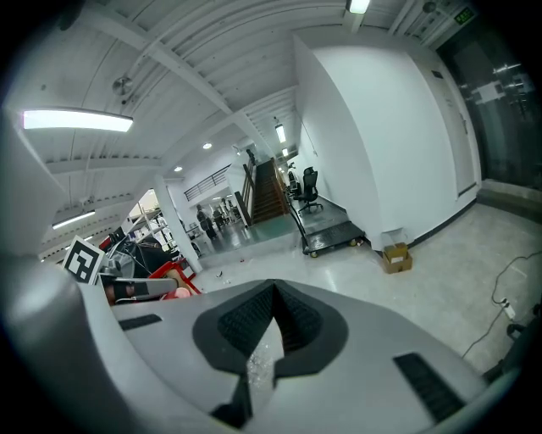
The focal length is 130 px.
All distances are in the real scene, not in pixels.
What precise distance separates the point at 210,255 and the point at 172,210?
5.281ft

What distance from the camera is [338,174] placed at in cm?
204.7

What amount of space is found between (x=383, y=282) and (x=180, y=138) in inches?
166.32

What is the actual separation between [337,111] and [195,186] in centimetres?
973.1

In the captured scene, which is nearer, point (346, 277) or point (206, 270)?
point (346, 277)

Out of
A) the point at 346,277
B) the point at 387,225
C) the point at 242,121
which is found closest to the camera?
the point at 387,225

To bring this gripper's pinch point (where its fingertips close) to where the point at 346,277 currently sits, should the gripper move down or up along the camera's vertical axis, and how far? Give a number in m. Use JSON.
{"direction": "down", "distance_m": 0.670}

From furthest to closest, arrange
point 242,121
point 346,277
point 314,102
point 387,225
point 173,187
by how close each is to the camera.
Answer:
point 173,187 > point 242,121 > point 314,102 > point 346,277 > point 387,225

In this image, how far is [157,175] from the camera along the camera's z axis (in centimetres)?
266.0

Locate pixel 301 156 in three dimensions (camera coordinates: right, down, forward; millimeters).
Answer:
(1290, -2762, 5410)

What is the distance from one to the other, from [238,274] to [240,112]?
3190 millimetres

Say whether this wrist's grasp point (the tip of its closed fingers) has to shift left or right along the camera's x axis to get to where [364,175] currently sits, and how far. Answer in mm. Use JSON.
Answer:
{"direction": "right", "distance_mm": 1055}

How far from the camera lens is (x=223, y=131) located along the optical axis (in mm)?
6163

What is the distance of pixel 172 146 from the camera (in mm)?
2317

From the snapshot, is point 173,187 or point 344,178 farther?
point 173,187

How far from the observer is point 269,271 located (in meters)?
2.13

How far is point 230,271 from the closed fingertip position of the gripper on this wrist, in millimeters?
2923

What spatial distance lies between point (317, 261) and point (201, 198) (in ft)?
28.84

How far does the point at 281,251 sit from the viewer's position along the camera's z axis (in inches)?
104.75

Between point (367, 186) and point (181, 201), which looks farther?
point (181, 201)

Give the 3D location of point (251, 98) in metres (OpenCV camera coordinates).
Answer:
(-0.395, -2.203, 1.867)

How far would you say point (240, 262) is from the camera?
2.89 meters

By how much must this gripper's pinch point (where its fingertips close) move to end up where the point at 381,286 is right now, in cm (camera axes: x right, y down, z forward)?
(113.6, 65.6, 89.4)

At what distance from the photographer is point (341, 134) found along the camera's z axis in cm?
135.6

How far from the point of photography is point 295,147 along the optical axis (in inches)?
242.61

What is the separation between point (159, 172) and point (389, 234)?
15.348 feet

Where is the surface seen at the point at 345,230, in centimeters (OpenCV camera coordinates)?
(123.2, 21.2, 201.0)
